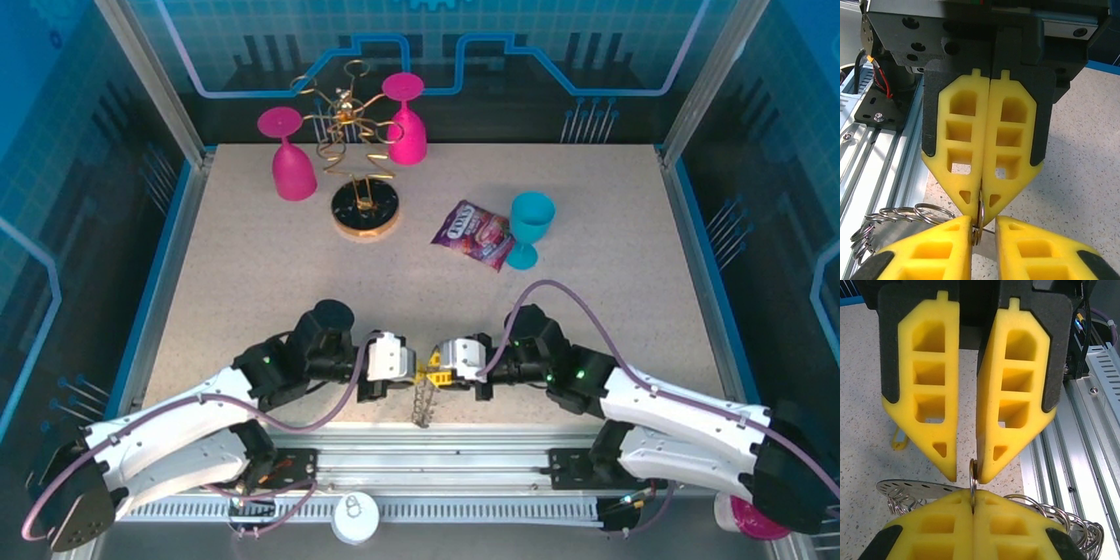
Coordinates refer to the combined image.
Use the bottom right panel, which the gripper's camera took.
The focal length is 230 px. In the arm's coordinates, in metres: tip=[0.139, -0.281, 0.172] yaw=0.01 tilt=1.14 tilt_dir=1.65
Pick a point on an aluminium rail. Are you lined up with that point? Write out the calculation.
Aluminium rail: pixel (1110, 426)
Going straight down, the gripper lands at: (997, 555)
Offset right in the image ≈ 0.148 m
Offset up in the image ≈ 0.138 m
Image right, in the arm's axes = (cos(yaw), sin(yaw)) = (cos(0.01), sin(0.01)) = (1.000, 0.010)
Image up, in the arm's axes = (-sin(yaw), cos(yaw)) = (-0.010, 1.000)
Move = offset right × image right + offset up × image up = 0.148 × (1.000, 0.010) + 0.138 × (-0.010, 1.000) = (0.147, 0.139) m
Target = tip + move = (0.139, -0.281) + (0.147, 0.139) = (0.286, -0.142) m
Length of the move = √(0.147² + 0.139²) = 0.202 m
Lined up (within 0.02 m)? 0.202 ≥ 0.02, so no
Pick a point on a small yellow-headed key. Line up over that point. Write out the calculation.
Small yellow-headed key: pixel (899, 439)
Going straight down, the gripper lands at: (997, 555)
Offset right in the image ≈ -0.127 m
Offset up in the image ≈ 0.139 m
Image right, in the arm's axes = (cos(yaw), sin(yaw)) = (cos(0.01), sin(0.01)) = (1.000, 0.010)
Image up, in the arm's axes = (-sin(yaw), cos(yaw)) = (-0.010, 1.000)
Move = offset right × image right + offset up × image up = -0.127 × (1.000, 0.010) + 0.139 × (-0.010, 1.000) = (-0.128, 0.138) m
Target = tip + move = (0.139, -0.281) + (-0.128, 0.138) = (0.011, -0.143) m
Length of the move = √((-0.128)² + 0.138²) = 0.188 m
Lined up before moving (within 0.02 m)? 0.188 ≥ 0.02, so no
